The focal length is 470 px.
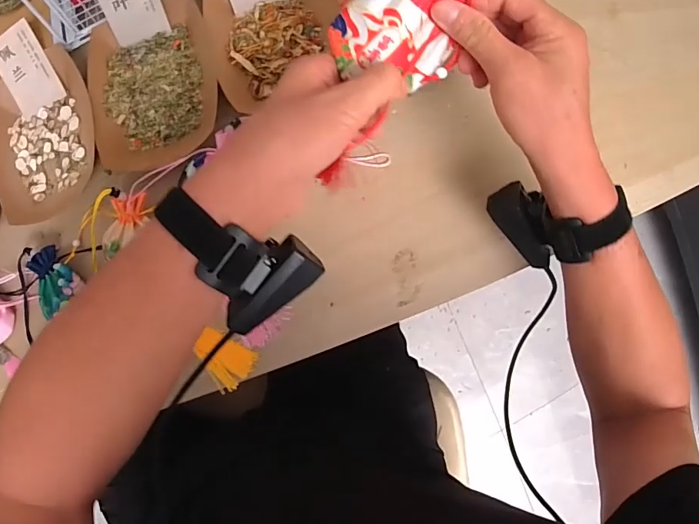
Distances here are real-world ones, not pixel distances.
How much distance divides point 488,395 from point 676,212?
68.3 cm

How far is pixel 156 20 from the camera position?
381 millimetres

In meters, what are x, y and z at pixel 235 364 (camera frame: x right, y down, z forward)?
(-0.097, 0.088, 0.388)

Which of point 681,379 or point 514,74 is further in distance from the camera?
point 681,379

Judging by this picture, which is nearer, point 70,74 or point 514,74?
point 514,74

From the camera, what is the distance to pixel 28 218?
37.3cm

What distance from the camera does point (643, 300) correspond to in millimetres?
291

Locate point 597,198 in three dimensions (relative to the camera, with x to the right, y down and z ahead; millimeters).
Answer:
(160, -41, 273)

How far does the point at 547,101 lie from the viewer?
0.25 metres

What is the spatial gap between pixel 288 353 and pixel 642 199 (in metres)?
0.39

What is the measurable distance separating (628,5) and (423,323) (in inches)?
33.02

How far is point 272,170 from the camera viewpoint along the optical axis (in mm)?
245

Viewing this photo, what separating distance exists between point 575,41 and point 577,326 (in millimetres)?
214

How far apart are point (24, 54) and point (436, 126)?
41.8 cm

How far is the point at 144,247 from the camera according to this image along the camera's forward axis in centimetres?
23.6

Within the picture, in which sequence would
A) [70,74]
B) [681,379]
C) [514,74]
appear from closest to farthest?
[514,74] < [681,379] < [70,74]

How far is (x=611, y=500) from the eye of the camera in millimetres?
293

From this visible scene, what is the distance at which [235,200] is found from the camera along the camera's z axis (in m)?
0.24

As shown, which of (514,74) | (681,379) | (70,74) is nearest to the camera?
(514,74)

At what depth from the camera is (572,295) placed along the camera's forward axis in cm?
33.3

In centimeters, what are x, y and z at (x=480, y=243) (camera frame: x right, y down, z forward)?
(11.7, -1.6, 41.1)

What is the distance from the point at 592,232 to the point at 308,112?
19.8 centimetres
